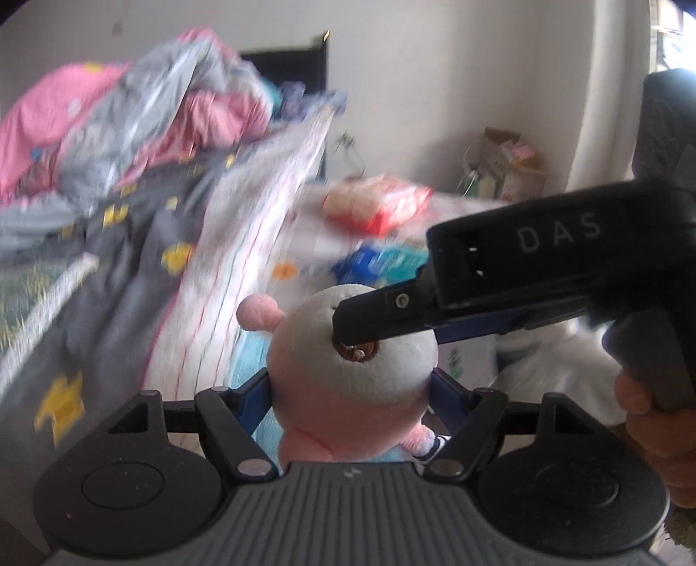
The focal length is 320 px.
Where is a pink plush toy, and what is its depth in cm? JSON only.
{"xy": [344, 403], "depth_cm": 11.6}
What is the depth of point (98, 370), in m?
0.19
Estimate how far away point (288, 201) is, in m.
0.56
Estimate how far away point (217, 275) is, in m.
0.31
